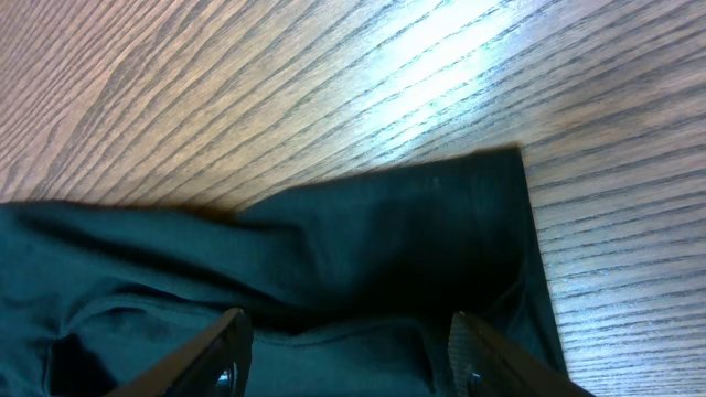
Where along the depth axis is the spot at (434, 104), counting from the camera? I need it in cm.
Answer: about 14.6 cm
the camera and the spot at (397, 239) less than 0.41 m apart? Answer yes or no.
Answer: yes
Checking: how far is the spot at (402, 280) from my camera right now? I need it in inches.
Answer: about 6.9 in
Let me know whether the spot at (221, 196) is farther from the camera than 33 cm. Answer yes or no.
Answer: no
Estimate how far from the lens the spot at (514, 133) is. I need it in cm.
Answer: about 13.8 cm
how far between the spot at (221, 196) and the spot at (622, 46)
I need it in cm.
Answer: about 19.3 cm
